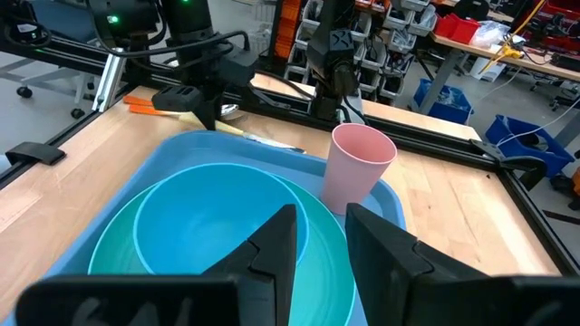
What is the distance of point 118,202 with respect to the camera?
1.050 ft

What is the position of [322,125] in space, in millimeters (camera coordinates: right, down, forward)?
(59, -74, 556)

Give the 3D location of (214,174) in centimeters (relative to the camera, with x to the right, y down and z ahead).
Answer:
(-8.2, 1.1, 31.2)

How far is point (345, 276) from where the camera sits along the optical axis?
0.296m

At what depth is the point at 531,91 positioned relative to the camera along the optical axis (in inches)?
152.05

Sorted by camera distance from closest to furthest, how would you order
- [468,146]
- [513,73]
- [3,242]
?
[3,242], [468,146], [513,73]

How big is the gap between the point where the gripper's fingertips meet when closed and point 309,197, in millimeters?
245

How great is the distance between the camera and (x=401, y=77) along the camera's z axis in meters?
2.025

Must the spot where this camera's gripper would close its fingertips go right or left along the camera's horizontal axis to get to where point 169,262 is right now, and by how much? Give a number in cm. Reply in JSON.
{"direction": "left", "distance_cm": 12.4}

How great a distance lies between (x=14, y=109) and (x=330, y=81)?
198.0 cm

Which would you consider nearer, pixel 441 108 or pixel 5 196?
pixel 5 196

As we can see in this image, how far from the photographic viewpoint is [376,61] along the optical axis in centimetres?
200.2

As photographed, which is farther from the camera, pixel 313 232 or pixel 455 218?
pixel 455 218

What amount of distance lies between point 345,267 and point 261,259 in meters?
0.262

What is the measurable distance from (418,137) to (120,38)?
1.748 ft

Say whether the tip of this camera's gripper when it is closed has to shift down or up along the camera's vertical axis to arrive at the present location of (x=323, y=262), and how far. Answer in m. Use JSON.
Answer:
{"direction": "down", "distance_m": 0.087}

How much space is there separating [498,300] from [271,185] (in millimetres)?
279

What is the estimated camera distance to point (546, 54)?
202.1cm

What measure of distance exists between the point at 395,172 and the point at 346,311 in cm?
30.0

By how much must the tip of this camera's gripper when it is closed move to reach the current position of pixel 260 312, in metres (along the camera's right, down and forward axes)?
(-0.015, 0.005, -0.064)

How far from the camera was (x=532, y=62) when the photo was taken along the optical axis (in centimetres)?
184.3

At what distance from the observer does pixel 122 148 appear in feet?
1.371

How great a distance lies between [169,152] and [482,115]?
3.257 meters

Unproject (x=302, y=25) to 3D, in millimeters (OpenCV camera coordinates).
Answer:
(75, -943, 1984)

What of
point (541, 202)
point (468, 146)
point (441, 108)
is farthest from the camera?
point (441, 108)

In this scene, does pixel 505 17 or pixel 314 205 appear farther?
pixel 505 17

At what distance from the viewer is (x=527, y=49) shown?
199.6 centimetres
